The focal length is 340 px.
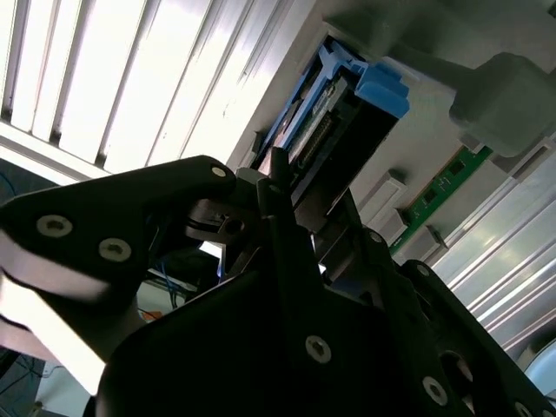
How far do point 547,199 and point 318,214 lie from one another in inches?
10.77

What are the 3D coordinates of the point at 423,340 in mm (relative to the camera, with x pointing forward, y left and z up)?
(81, -35, -32)

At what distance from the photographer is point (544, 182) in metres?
0.290

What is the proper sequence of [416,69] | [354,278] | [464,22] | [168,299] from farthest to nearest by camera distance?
[168,299] → [464,22] → [416,69] → [354,278]

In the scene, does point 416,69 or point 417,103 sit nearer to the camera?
point 416,69

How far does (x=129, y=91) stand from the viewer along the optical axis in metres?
0.267

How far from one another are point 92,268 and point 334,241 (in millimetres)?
88

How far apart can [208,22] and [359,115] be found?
0.590 feet

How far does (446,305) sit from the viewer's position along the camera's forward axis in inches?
4.25

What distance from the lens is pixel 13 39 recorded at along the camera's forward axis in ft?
0.825

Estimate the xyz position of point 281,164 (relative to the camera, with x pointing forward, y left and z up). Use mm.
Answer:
(132, -2, 16)

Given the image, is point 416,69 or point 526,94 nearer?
point 526,94

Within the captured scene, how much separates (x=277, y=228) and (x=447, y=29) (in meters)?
0.218

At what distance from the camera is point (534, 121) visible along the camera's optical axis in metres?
0.120

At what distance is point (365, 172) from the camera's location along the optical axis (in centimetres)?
28.3

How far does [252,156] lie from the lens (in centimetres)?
28.1

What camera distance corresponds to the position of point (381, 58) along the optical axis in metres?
0.240
